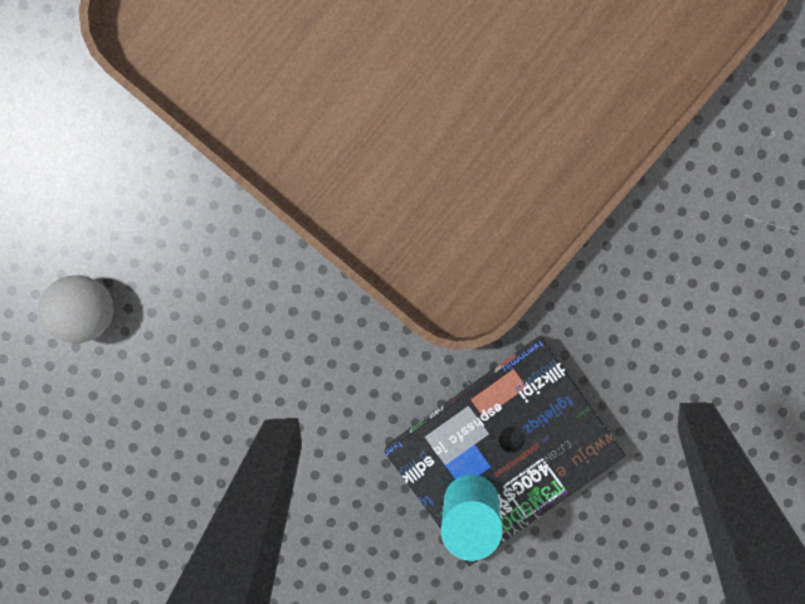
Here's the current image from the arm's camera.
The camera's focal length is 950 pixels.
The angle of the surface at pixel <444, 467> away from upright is 90°.
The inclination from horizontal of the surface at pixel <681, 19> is 0°.
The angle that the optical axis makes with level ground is 84°.
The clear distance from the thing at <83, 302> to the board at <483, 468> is 5 in.
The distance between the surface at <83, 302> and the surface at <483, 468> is 6 in.
